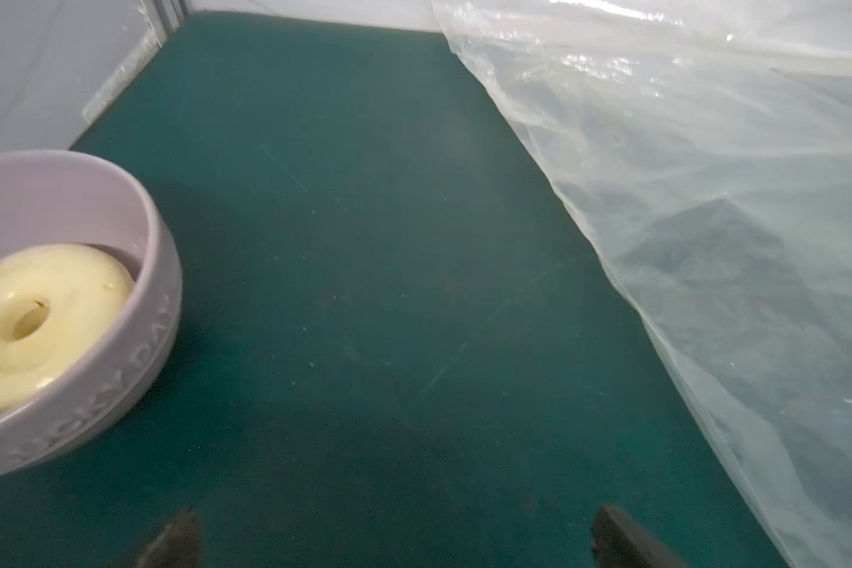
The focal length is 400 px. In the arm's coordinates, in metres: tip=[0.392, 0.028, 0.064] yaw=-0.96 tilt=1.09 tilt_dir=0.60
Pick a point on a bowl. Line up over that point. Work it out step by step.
Bowl: pixel (111, 382)
Going straight down, the gripper lands at: (396, 561)
Offset right in the image ≈ -0.093 m
Offset up in the image ≈ 0.043 m
Image right, in the arm's axes = (cos(yaw), sin(yaw)) = (cos(-0.96), sin(-0.96)) = (0.574, -0.819)
Image up, in the arm's axes = (-sin(yaw), cos(yaw)) = (0.819, 0.574)
Move = offset right × image right + offset up × image up = -0.093 × (0.574, -0.819) + 0.043 × (0.819, 0.574) = (-0.018, 0.101) m
Goal = tip + move = (0.392, 0.028) + (-0.018, 0.101) = (0.374, 0.129) m
Length of the move = √((-0.018)² + 0.101²) = 0.103 m
Lined up already (within 0.02 m)? 0.103 ≥ 0.02, so no
